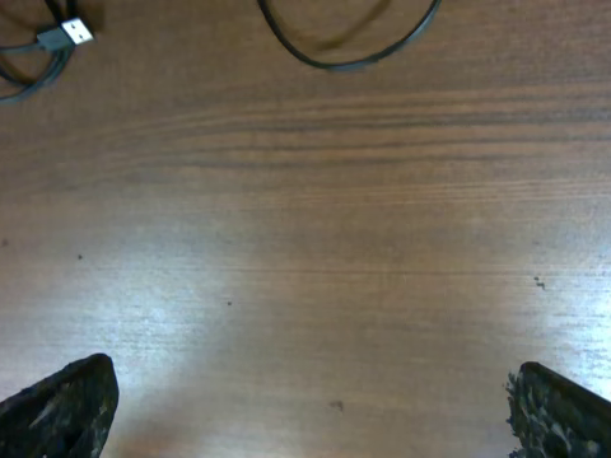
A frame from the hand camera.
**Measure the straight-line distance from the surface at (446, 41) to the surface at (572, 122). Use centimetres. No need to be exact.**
8

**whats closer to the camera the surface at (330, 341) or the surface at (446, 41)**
surface at (446, 41)

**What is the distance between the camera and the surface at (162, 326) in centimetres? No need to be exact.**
32

